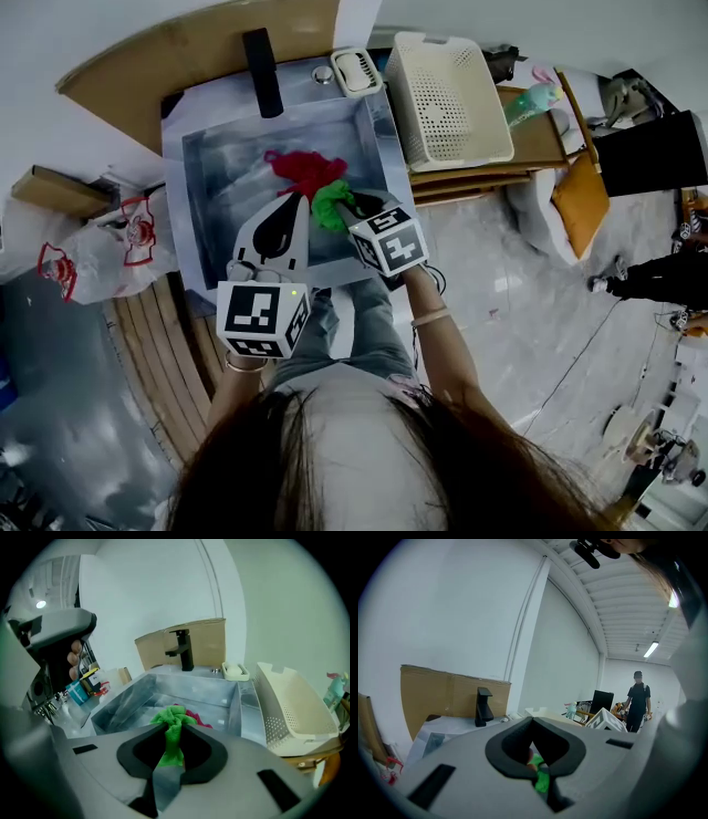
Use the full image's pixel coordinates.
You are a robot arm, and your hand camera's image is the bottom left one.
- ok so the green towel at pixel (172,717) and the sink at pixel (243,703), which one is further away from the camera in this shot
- The sink is further.
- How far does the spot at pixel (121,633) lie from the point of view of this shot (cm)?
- 63.2cm or so.
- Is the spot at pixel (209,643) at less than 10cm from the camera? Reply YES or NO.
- NO.
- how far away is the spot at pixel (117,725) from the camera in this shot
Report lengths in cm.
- It's 30.0cm away.
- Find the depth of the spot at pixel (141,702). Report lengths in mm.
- About 416mm from the camera.
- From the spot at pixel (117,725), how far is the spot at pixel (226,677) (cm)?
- About 48.4cm.
